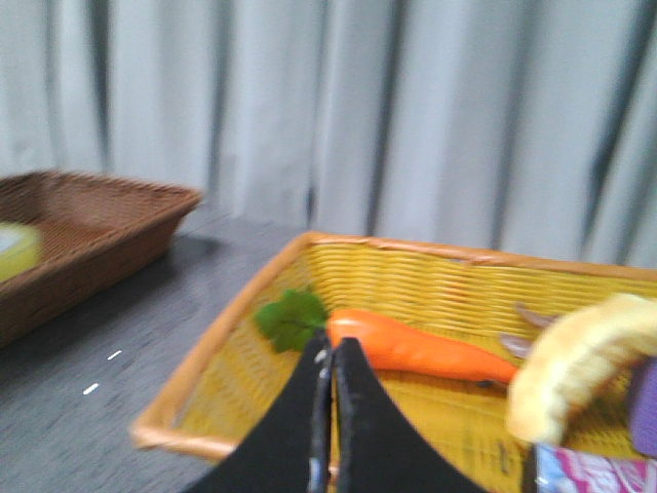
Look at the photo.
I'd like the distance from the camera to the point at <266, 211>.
695 millimetres
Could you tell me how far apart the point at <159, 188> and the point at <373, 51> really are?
298 millimetres
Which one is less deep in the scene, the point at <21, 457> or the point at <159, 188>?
The point at <21, 457>
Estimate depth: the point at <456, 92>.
578 millimetres
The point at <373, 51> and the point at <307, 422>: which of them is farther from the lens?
The point at <373, 51>
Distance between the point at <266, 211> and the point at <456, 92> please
291 millimetres
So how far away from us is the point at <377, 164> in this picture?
650 millimetres
